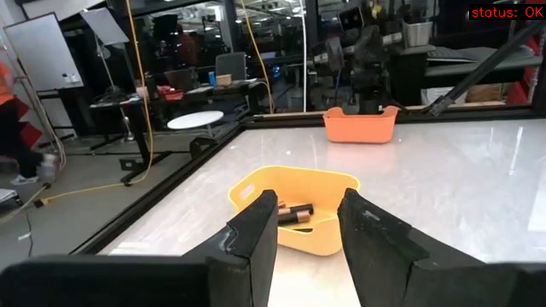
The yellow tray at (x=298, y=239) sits 31 centimetres from the camera.
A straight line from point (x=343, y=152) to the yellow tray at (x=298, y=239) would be 31 centimetres long.
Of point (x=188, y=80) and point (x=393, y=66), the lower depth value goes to point (x=393, y=66).
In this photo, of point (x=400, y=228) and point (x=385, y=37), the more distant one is point (x=385, y=37).
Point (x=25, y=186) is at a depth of 318 centimetres.
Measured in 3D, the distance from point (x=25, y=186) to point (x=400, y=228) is 430 centimetres.
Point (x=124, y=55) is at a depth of 323 centimetres.
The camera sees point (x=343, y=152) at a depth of 58 centimetres.
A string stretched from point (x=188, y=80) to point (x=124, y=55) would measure 154 centimetres.
